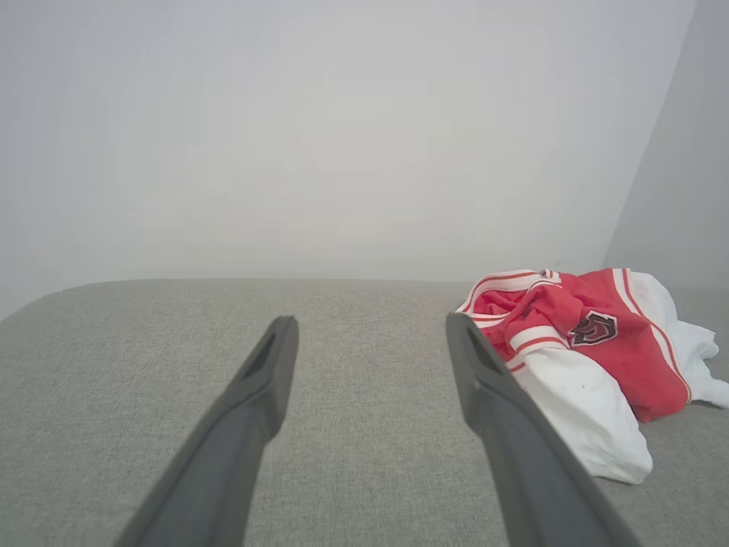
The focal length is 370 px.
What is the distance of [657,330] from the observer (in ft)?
0.94

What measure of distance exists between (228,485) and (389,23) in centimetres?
62.9

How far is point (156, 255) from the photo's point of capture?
0.66 meters

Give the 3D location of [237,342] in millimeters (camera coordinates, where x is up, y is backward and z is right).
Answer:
(-64, -344, -117)

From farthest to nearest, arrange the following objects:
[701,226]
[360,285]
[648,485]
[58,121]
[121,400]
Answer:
[701,226], [58,121], [360,285], [121,400], [648,485]

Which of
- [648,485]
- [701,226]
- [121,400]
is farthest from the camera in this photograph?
[701,226]

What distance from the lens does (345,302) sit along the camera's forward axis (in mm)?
422

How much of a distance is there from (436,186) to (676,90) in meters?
0.45

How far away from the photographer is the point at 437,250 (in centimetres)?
70.6

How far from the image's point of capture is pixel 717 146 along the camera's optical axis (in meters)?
0.67

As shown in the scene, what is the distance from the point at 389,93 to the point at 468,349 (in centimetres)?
58.0

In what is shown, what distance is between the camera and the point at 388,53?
56.2cm

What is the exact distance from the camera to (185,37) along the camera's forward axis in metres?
0.53

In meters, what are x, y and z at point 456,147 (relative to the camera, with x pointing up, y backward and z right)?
(0.212, -0.630, 0.154)

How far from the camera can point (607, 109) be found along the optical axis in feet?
2.05

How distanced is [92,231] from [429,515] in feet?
2.24

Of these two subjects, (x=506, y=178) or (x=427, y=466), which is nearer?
(x=427, y=466)

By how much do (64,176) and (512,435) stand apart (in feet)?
2.43

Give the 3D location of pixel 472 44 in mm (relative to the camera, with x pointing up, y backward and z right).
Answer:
(349, -567, 165)

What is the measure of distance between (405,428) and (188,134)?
54.6 cm

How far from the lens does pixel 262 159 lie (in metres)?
0.61

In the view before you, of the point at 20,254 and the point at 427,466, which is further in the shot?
the point at 20,254
